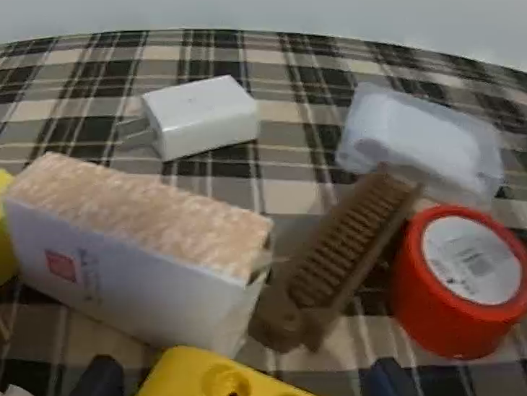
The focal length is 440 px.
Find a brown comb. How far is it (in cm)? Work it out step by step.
Location: (338, 264)
Edges: (304, 239), (364, 281)
Size in pixels = √((364 - 304)² + (281 - 239)²) = 73 px
Real size ≈ 2.5 cm
Distance from the camera = focal length × real size / size in pixels = 440 × 2.5 / 73 = 15.1 cm
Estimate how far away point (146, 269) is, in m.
0.11
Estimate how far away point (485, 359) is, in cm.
14.1
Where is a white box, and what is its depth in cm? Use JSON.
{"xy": [139, 257], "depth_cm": 10.9}
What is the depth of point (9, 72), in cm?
25.5
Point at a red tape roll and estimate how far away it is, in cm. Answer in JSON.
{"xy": [464, 282], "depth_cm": 13.3}
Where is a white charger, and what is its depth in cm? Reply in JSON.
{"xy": [201, 116], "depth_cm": 19.0}
